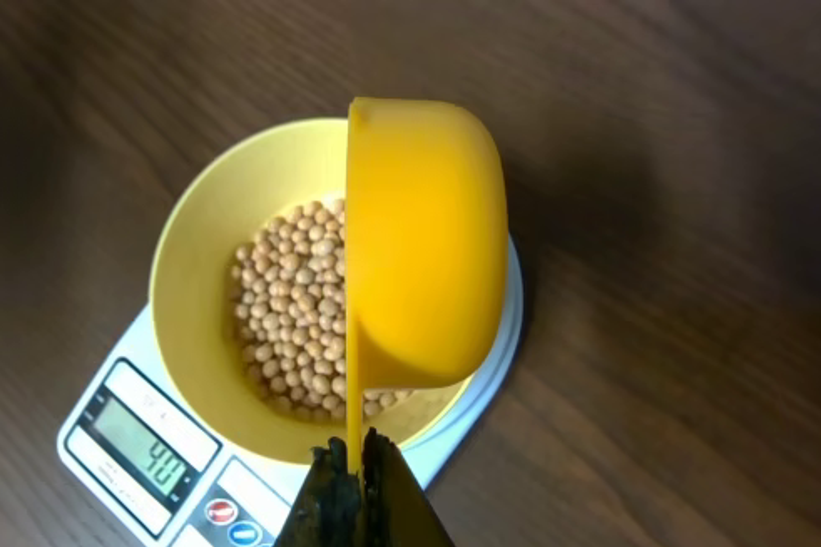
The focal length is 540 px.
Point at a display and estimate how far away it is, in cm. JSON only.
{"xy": [119, 425], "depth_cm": 25.5}
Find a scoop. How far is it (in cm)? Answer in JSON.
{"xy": [427, 203], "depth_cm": 9.8}
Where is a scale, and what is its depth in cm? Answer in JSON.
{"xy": [201, 495], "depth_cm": 24.2}
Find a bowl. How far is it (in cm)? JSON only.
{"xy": [278, 173], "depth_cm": 20.8}
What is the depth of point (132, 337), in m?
0.26
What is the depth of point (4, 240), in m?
0.31
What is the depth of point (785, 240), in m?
0.23
